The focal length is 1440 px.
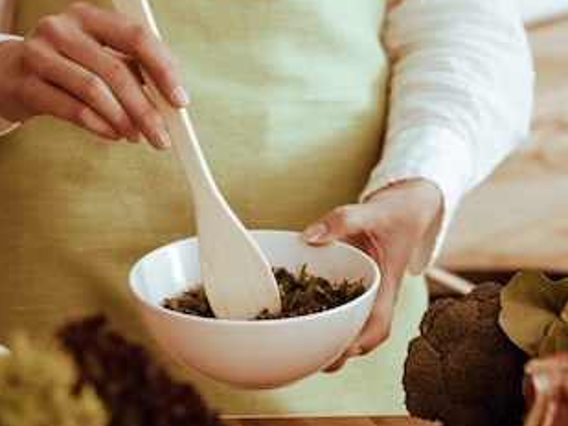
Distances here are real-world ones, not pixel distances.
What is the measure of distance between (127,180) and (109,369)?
2.26 ft

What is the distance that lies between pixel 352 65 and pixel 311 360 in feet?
1.74

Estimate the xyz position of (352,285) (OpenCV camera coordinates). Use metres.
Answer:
(0.05, 0.06, 1.13)

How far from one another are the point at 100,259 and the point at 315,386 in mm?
249

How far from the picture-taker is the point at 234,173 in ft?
4.75

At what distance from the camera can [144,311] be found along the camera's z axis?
105cm

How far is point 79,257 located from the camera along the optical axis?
4.69 feet

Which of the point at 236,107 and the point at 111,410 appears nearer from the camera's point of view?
the point at 111,410

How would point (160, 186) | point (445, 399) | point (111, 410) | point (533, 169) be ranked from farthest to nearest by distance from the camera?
point (533, 169) → point (160, 186) → point (445, 399) → point (111, 410)

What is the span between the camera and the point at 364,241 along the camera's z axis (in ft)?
4.22

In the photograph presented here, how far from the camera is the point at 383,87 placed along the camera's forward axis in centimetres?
154

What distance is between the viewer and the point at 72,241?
4.69 feet

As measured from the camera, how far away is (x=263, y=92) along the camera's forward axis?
4.76 ft

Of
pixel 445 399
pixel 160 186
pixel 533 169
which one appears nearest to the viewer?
pixel 445 399

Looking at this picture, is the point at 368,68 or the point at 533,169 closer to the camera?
the point at 368,68

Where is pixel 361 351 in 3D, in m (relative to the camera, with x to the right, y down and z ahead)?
(0.07, 0.12, 1.21)

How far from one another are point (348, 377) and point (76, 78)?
1.48 feet

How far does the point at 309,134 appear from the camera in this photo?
1470 millimetres

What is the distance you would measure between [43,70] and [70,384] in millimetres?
545

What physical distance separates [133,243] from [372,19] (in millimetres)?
356

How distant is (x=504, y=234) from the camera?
2453 millimetres

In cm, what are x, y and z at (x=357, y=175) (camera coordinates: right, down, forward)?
(8, -4, 149)

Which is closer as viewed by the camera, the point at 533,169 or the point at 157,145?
the point at 157,145
